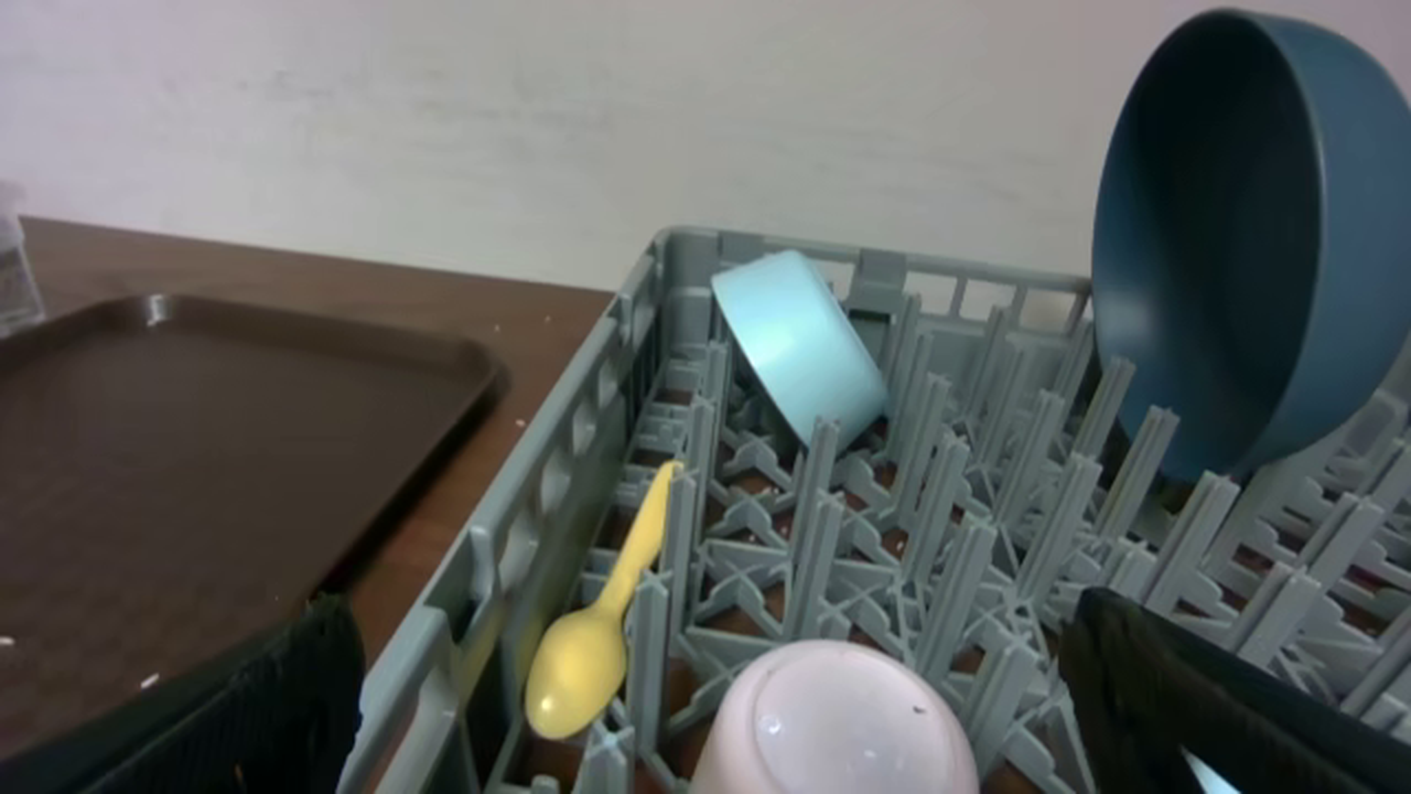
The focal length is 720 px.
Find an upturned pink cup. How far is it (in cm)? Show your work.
Location: (838, 717)
Edge pixels: (717, 716), (953, 716)
Apparent span = 953 - 717 = 236 px
Real span ≈ 5.4 cm
Depth = focal length · real span / apparent span = 720 · 5.4 / 236 = 16.5 cm
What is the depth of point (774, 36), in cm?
52.4
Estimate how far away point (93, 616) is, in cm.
29.2
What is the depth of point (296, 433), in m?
0.41
